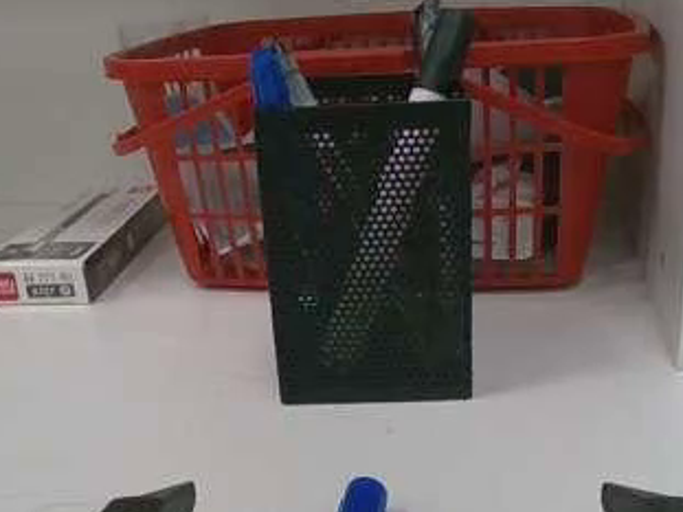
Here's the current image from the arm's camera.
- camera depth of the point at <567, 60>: 34.8 cm
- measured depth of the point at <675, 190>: 33.5 cm
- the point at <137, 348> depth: 37.7 cm
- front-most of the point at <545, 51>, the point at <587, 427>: the point at <587, 427>
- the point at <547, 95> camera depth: 36.3 cm
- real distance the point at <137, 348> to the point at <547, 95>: 20.6 cm
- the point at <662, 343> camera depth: 34.6 cm
